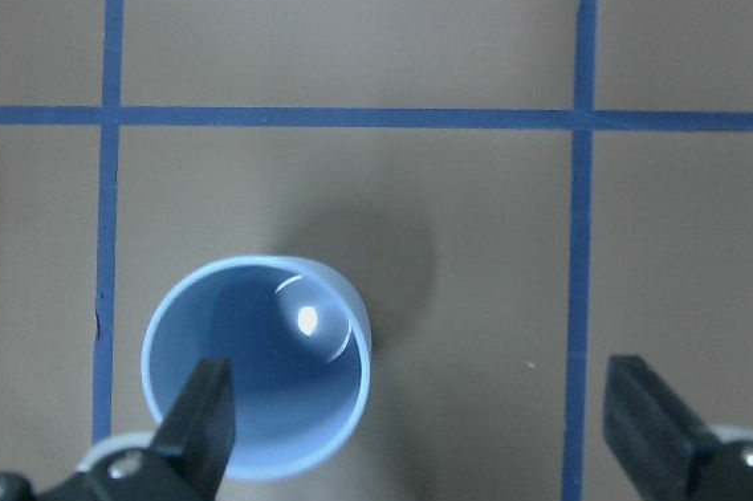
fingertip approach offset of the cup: 142 mm
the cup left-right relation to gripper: Left
